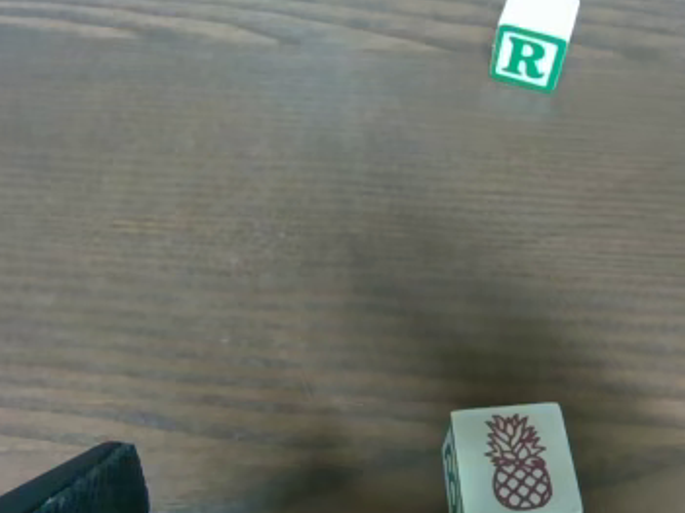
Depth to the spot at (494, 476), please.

15.4cm

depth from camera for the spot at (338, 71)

27.8cm

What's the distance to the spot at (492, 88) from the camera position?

27.0cm

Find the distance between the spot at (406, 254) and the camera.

22.6cm

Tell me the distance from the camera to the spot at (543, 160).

24.7cm

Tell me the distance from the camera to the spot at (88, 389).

20.4cm

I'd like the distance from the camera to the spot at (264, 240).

23.1cm

